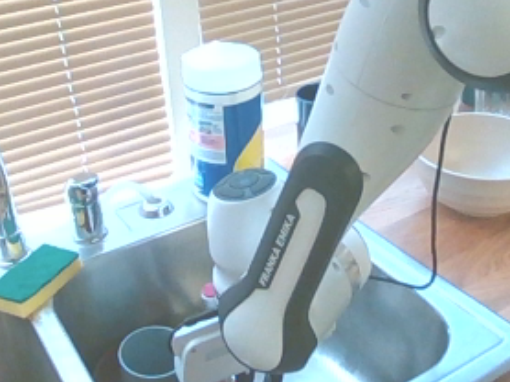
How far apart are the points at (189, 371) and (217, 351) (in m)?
0.037
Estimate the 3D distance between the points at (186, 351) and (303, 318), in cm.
22.5
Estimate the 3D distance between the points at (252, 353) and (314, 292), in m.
0.092
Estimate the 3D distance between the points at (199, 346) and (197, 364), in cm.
2.6
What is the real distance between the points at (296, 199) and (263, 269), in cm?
8.0
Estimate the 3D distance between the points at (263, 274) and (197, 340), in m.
0.217
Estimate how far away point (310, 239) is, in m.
0.594
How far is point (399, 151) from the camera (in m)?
0.573
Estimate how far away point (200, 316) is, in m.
0.806
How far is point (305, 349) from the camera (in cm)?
64.0
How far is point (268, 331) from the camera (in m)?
0.637
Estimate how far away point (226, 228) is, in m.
0.738
